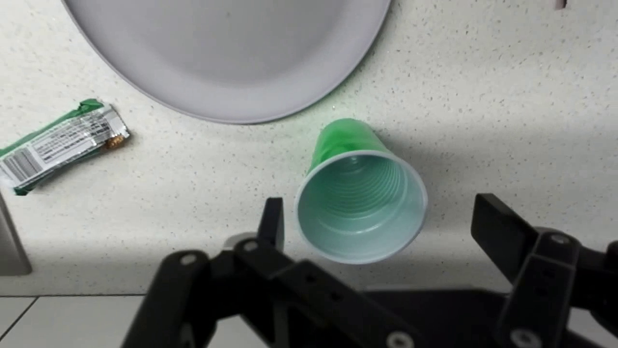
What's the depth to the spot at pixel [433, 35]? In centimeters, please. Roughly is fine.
30 cm.

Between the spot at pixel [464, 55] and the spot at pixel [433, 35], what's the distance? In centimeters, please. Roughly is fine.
3 cm.

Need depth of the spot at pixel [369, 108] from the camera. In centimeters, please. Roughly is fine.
33 cm.

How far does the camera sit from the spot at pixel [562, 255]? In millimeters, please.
102 mm.

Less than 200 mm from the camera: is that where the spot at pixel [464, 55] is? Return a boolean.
False

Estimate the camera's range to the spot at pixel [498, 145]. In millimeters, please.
350 mm.

